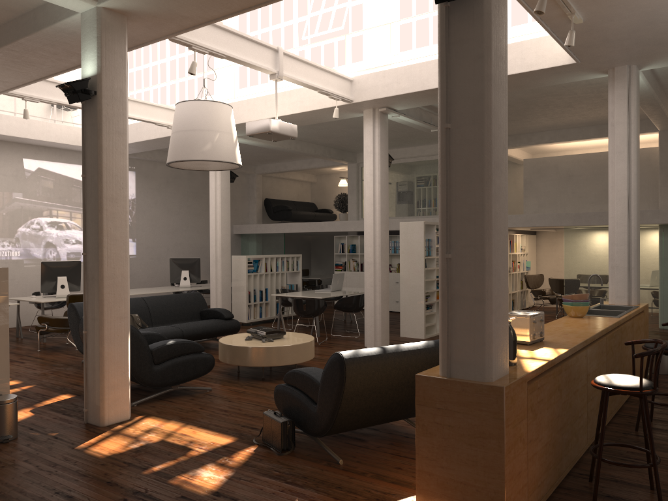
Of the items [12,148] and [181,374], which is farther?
[12,148]

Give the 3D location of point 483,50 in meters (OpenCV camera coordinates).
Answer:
(1.05, -1.41, 4.08)

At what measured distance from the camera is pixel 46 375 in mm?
9714

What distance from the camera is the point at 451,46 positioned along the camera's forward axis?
422 centimetres

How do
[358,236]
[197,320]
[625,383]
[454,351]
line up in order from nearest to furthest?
[454,351] < [625,383] < [197,320] < [358,236]

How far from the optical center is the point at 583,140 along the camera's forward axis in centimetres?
1584

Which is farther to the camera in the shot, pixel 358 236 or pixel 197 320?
pixel 358 236

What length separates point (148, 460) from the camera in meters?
5.80

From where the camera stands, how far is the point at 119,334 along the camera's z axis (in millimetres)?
7063

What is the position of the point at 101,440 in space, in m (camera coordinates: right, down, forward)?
(-2.58, 2.11, 6.41)

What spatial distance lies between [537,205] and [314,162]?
803cm

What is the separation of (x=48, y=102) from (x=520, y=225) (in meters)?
11.8

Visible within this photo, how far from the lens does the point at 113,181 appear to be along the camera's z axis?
6.99 meters

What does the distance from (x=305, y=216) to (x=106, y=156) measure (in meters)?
16.3

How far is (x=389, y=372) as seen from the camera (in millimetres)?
5693

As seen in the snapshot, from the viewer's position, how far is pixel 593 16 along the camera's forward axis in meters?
7.24

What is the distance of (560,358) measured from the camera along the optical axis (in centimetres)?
513

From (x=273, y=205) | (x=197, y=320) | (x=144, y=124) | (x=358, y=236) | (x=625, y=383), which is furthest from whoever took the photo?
(x=273, y=205)

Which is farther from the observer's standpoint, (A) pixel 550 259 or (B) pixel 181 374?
(A) pixel 550 259

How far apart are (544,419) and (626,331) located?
12.6 ft

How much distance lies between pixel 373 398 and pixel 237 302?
10.4 m

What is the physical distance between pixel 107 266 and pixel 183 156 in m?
3.66

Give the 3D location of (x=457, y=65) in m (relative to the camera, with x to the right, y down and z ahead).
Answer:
(0.90, -1.34, 4.19)
